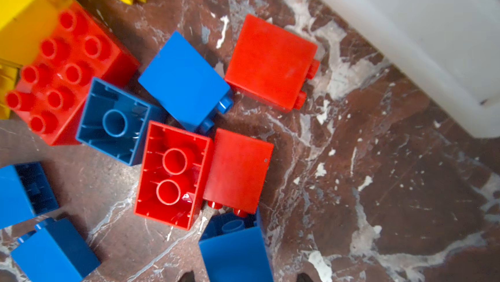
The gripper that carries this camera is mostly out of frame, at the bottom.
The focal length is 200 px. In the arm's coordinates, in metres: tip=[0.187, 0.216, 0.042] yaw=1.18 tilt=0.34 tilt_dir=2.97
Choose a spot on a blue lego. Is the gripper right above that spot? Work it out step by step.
Blue lego: pixel (238, 265)
Spot straight below the gripper: (241, 271)
Offset right in the image ≈ -0.002 m
Offset up in the image ≈ 0.002 m
Image right, in the arm's axes = (cos(yaw), sin(yaw)) = (cos(1.18), sin(1.18)) = (0.381, 0.925)
Image up, in the arm's axes = (-sin(yaw), cos(yaw)) = (-0.925, 0.381)
Move = offset right · image right + offset up · image up = -0.002 · (0.381, 0.925) + 0.002 · (-0.925, 0.381) = (-0.003, -0.001) m
Target = tip + move = (0.187, 0.216) + (-0.003, -0.001) = (0.184, 0.215) m
Distance to move = √((-0.003)² + (-0.001)²) = 0.003 m
Lined up (within 0.02 m)? 0.003 < 0.02, so yes
